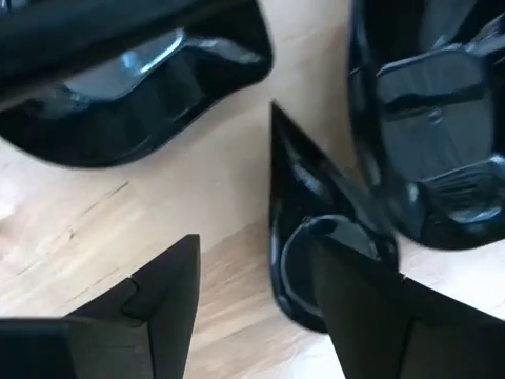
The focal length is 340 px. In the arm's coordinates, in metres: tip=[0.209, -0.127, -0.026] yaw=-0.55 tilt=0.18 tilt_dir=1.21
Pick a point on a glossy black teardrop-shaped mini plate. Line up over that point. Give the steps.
Glossy black teardrop-shaped mini plate: pixel (321, 205)
Where the gripper would land: (255, 233)
Offset right in the picture ≈ 0.023 m
Offset up in the picture ≈ 0.013 m
Picture right, in the arm's axes = (cos(yaw), sin(yaw)) = (cos(-0.55), sin(-0.55)) = (0.853, -0.523)
Picture up, in the arm's axes = (-sin(yaw), cos(yaw)) = (0.523, 0.853)
Move = offset right × picture right + offset up × picture up = 0.023 × (0.853, -0.523) + 0.013 × (0.523, 0.853) = (0.026, -0.001) m
Goal = tip + move = (0.209, -0.127) + (0.026, -0.001) = (0.235, -0.128) m
Length of the move = √(0.026² + (-0.001)²) = 0.026 m
Already lined up (within 0.02 m)? 0.026 ≥ 0.02, so no
